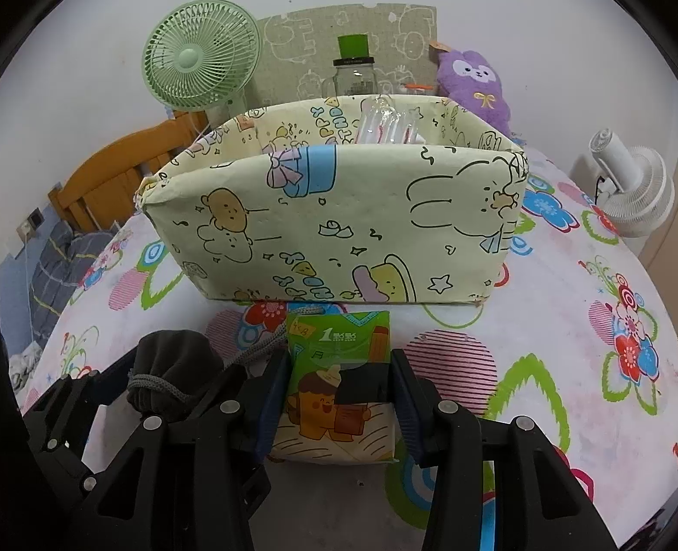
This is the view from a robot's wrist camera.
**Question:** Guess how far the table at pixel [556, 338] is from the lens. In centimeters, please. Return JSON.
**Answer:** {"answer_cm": 12.4}

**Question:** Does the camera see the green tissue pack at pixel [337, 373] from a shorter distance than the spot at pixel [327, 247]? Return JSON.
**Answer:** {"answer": true}

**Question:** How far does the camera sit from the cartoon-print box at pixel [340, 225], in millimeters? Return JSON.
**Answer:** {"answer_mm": 116}

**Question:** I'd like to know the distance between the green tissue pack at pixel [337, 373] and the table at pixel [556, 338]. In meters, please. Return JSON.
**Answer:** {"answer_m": 0.141}

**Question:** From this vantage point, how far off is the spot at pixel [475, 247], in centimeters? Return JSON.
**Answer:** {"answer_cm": 11.6}

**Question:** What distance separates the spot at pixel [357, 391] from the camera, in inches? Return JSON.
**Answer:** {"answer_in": 3.8}

